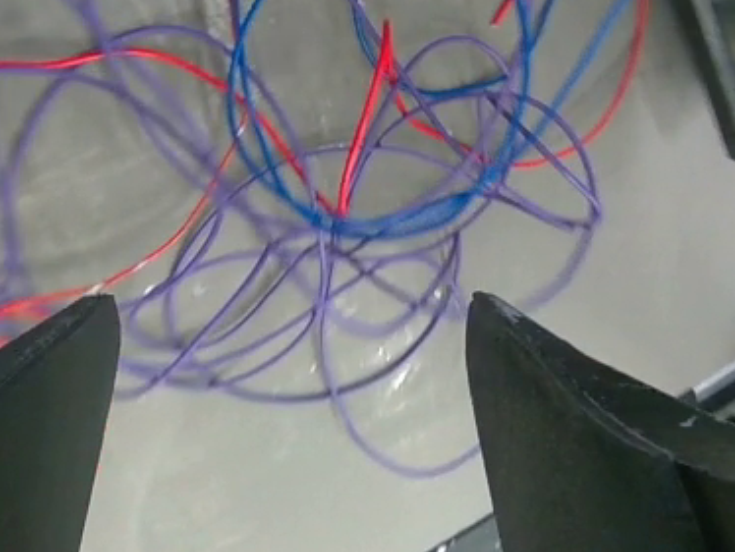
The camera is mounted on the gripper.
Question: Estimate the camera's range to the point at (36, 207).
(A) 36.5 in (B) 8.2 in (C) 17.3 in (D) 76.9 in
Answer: B

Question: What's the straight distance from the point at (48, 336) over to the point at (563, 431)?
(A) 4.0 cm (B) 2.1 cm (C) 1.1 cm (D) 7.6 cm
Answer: D

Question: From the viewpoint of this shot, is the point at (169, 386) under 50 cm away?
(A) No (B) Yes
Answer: B

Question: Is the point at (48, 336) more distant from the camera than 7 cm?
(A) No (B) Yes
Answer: B

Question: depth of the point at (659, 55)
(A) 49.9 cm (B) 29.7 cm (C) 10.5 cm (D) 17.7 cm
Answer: B

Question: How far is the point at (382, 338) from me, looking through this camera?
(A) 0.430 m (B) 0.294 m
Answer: B

